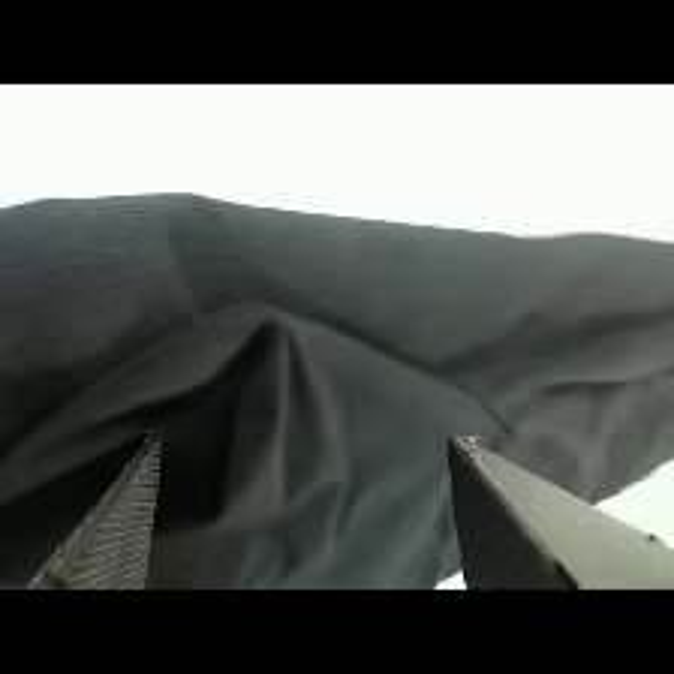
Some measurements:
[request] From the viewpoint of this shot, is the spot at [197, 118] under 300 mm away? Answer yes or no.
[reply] Yes.
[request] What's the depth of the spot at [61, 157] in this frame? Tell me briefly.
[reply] Approximately 171 mm.
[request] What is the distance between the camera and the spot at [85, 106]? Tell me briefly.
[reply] That's 172 mm.
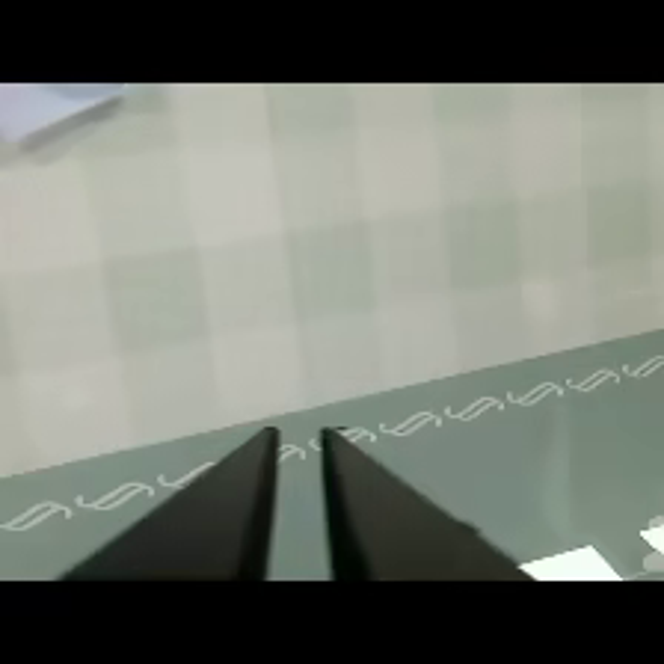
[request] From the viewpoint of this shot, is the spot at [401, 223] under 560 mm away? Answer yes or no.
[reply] Yes.
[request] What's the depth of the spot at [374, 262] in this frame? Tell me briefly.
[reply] Approximately 323 mm.
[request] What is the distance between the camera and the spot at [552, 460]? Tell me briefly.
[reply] That's 370 mm.
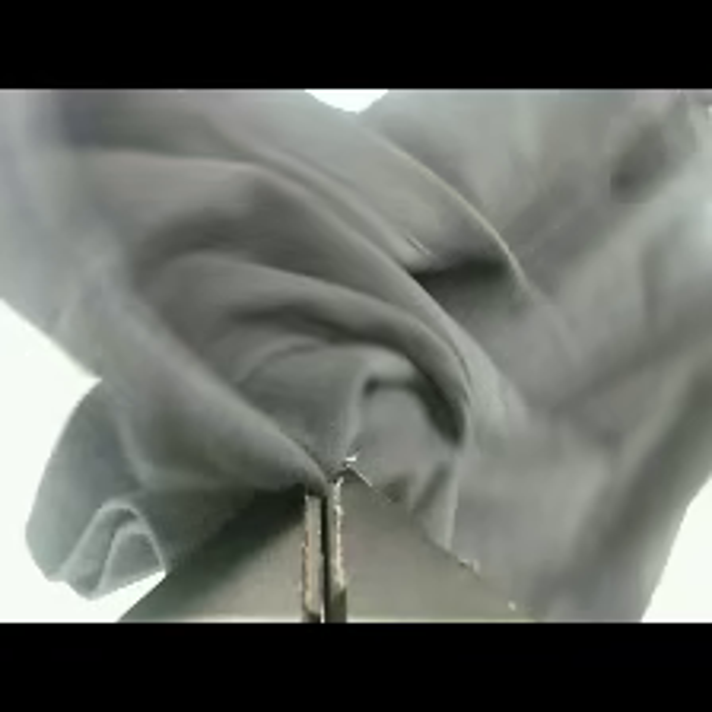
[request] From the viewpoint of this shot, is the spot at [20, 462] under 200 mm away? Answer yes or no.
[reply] No.
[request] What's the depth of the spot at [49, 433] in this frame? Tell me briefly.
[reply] Approximately 240 mm.
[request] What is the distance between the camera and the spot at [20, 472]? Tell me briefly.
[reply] That's 238 mm.
